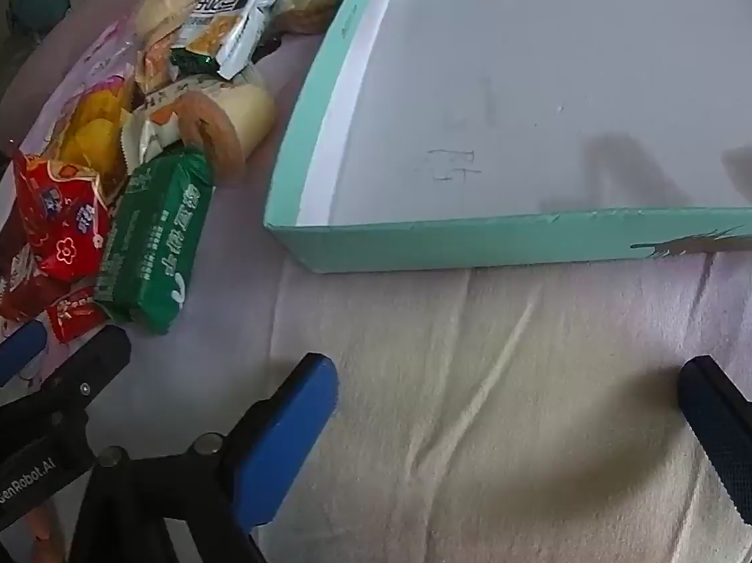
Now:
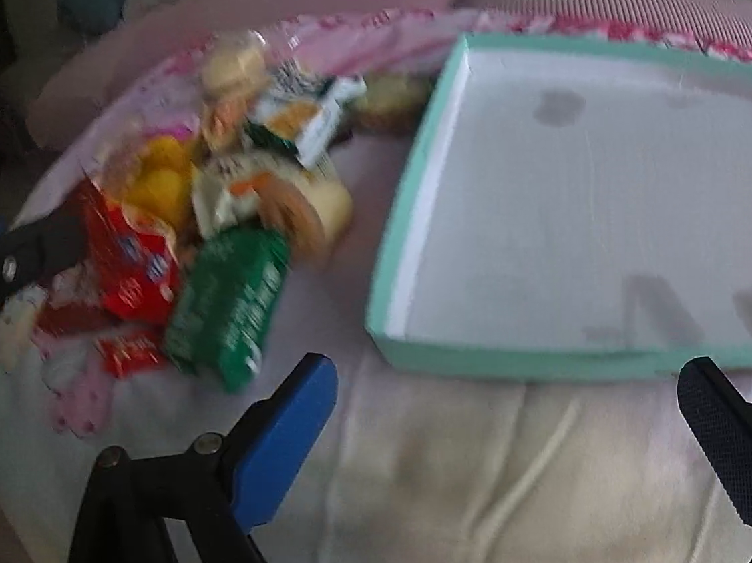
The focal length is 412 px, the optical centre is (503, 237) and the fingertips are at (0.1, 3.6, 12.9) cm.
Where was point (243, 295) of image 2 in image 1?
[161, 222]
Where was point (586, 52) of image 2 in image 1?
out of view
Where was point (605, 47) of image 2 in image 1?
out of view
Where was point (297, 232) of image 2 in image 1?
[215, 143]
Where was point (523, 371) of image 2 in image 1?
[464, 249]
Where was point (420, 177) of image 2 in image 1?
[340, 60]
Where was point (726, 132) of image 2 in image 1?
out of view
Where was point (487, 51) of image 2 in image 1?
out of view
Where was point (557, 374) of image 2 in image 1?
[507, 251]
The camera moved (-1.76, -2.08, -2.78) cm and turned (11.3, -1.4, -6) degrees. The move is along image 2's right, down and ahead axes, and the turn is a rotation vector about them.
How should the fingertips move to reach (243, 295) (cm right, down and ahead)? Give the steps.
Same point in image 1: (161, 222)
Lens distortion: too large to triangulate
Depth ≈ 14.6 cm
Right of the camera ≈ -10.9 cm
Down from the camera ≈ 2.4 cm
From the fingertips = (right, down, depth) − fingertips = (-10.9, 2.4, 14.6) − (0.1, 3.6, 12.9) = (-11.0, -1.2, 1.7) cm
Between the fingers? no
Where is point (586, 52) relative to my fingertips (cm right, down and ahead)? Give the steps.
Same point in image 1: out of view, so can't triangulate
Depth ≈ 27.2 cm
Right of the camera ≈ 5.9 cm
Down from the camera ≈ -13.4 cm
From the fingertips = (right, down, depth) − fingertips = (5.9, -13.4, 27.2) − (0.1, 3.6, 12.9) = (5.8, -17.0, 14.3) cm
Between the fingers? no
